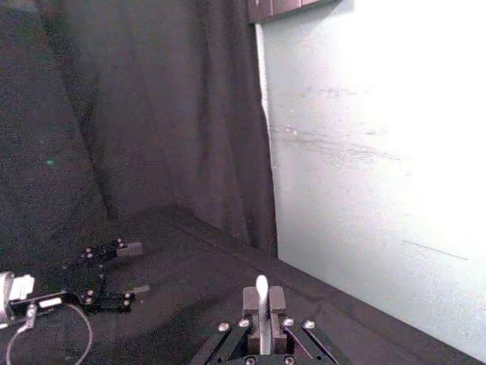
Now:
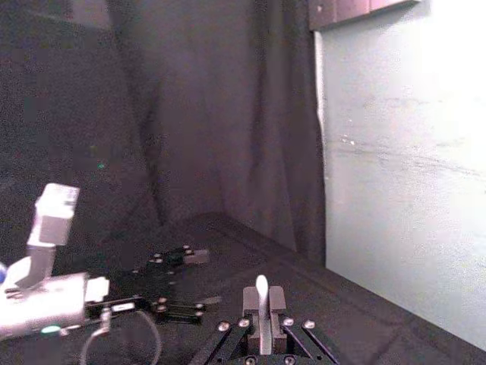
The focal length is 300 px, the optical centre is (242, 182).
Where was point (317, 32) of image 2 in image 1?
[257, 24]
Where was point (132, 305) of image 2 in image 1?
[60, 300]
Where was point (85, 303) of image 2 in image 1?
[9, 301]
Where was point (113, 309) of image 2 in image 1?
[40, 305]
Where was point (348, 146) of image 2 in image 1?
[292, 135]
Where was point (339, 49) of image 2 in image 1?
[278, 41]
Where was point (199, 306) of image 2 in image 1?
[127, 295]
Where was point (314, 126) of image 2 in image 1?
[259, 117]
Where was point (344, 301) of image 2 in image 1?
[277, 282]
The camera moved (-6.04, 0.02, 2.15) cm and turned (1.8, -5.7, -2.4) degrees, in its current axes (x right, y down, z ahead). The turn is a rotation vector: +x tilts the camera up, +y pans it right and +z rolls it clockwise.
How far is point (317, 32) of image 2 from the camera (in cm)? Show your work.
Same point in image 1: (257, 24)
Lens distortion: small
Without the rotation = (257, 24) rotated by (-1.8, 5.7, 2.4) degrees = (293, 36)
Parallax in x = 293 − 317 = -24 px
Pixels from centre = 293 − 242 = 51 px
Depth = (focal length × move right − pixels from centre × move ahead) / parallax = (300 × (-6.04) − 51 × 2.15) / (-24) = (-1812 − 109.65) / (-24) = -1921.65 / (-24) = 80.1 cm
